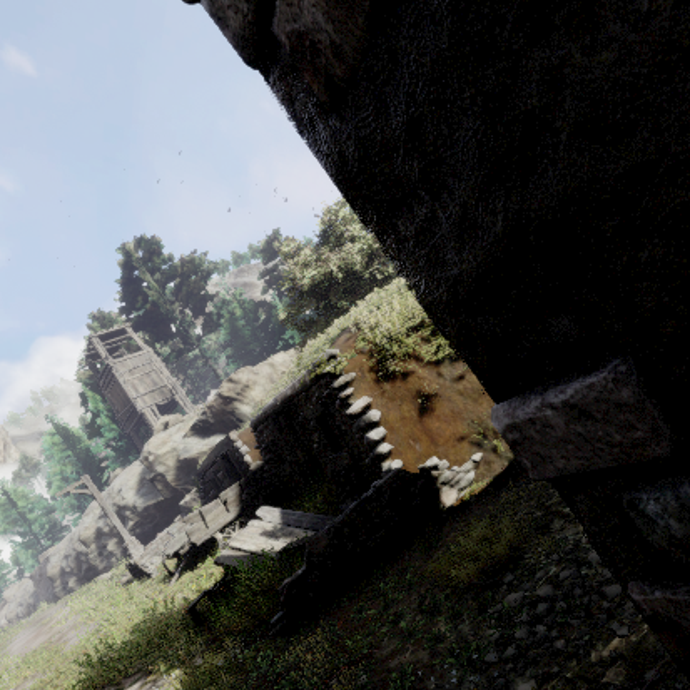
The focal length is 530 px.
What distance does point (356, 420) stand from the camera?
27.8 ft

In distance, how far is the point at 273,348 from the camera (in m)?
50.2

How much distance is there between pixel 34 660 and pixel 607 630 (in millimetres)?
17122

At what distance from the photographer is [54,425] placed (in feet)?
177

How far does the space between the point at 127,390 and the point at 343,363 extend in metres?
30.7

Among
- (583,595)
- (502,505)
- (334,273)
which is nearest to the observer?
(583,595)

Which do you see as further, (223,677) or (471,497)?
(471,497)

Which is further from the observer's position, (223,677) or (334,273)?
(334,273)

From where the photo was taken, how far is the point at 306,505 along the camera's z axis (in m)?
11.8

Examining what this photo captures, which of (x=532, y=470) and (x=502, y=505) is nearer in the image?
(x=532, y=470)

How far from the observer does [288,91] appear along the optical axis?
230 centimetres

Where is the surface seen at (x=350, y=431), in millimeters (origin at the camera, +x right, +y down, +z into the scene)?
(107, 1577, 9331)

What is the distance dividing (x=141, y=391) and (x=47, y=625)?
17.5 meters

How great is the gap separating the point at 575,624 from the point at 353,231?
20065 millimetres

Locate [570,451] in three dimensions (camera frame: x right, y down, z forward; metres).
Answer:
(0.82, 0.39, 1.87)

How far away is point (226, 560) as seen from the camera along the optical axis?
31.8 ft

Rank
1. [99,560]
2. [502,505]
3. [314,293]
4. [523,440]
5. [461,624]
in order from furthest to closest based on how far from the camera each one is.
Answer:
[99,560], [314,293], [502,505], [461,624], [523,440]

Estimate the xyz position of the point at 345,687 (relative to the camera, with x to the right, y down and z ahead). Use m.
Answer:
(0.00, 3.21, 4.63)

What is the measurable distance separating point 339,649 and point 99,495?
2204 cm

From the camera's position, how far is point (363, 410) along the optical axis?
27.4ft

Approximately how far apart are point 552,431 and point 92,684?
33.9 feet

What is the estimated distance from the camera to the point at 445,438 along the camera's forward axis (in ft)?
27.3

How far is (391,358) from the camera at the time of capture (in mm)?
8968
